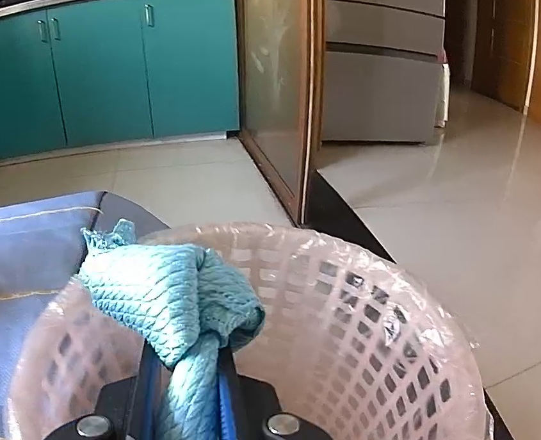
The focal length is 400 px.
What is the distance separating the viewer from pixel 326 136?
6.260 ft

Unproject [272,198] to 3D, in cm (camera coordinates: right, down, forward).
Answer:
(0.8, -7.9, 143.8)

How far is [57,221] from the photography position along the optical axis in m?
0.42

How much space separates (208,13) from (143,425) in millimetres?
1834

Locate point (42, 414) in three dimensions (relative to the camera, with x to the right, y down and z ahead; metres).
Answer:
(-0.120, 0.106, 0.168)

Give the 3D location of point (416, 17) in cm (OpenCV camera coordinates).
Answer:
(77.1, -99.9, 169.3)

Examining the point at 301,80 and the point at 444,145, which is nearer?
the point at 301,80

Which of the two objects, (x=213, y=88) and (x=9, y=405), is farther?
(x=213, y=88)

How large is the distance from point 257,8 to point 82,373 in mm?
1527

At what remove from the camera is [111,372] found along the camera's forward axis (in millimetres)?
256

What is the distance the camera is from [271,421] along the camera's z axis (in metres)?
0.07

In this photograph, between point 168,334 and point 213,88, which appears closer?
point 168,334

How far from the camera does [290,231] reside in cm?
33.0

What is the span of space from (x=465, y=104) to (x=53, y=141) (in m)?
3.39

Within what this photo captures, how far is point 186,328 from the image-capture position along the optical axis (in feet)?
0.33

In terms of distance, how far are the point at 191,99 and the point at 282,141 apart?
67.0 centimetres

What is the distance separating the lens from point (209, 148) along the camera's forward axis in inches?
71.48

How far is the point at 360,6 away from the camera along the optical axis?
5.291 ft

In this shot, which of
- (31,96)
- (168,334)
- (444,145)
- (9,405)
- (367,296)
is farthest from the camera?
(444,145)

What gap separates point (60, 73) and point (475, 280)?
183.5 cm

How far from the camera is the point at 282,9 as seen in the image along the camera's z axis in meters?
1.16

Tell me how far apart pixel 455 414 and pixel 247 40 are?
1.69 m

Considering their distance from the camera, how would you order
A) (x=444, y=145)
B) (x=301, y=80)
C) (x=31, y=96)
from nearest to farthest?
1. (x=301, y=80)
2. (x=31, y=96)
3. (x=444, y=145)
